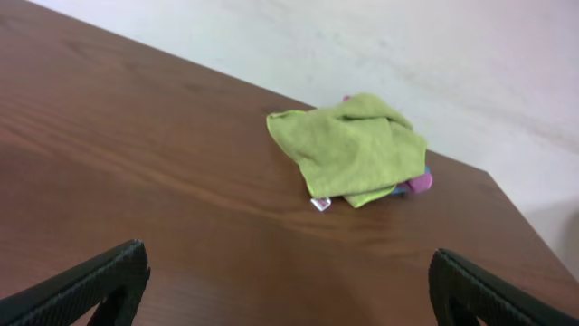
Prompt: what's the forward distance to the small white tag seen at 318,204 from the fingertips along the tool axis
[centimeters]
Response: ~25.9 centimeters

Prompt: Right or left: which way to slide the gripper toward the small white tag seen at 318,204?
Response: Right

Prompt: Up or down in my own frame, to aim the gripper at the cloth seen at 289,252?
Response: Down

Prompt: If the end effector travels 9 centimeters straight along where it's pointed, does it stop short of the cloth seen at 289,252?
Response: Yep

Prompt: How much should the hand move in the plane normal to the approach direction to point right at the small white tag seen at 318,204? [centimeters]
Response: 4.0 centimeters right and 14.1 centimeters down

